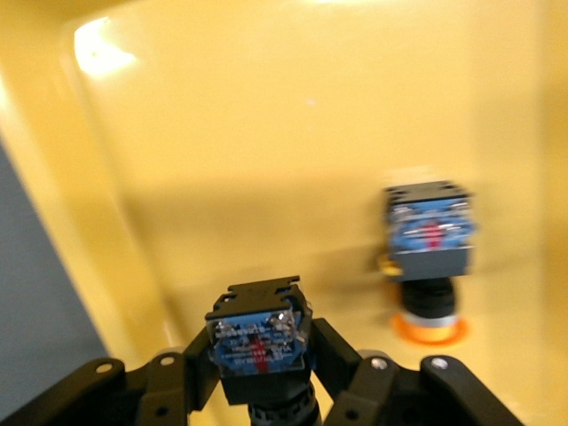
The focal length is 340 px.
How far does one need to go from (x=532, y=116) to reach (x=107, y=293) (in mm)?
227

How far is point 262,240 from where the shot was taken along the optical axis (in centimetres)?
19.0

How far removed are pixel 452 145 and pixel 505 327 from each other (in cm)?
11.4

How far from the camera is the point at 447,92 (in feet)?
0.516

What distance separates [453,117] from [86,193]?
183 mm

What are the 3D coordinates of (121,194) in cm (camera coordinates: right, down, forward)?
(-9.0, -1.1, 18.6)

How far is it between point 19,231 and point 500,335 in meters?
0.293

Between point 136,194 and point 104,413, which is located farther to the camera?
point 136,194

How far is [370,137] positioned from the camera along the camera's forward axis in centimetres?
16.7

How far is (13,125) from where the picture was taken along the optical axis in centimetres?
15.0

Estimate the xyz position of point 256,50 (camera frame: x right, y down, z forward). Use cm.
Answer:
(-1.4, -7.6, 15.8)

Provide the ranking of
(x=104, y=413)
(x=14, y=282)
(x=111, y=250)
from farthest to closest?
(x=14, y=282) → (x=111, y=250) → (x=104, y=413)

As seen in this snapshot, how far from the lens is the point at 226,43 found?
0.517 ft

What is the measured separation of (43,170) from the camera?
15.9 cm

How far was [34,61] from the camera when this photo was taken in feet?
0.500

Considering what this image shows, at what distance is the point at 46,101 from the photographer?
15.7 cm

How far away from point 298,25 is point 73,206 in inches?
5.40

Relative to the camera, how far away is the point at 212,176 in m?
0.180

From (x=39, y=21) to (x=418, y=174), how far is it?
187 mm

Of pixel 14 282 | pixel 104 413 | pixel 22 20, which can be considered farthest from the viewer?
pixel 14 282

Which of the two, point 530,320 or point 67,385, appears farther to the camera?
point 530,320

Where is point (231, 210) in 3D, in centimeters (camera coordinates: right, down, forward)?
(-3.0, -0.2, 18.6)

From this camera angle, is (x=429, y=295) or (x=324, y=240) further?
(x=324, y=240)
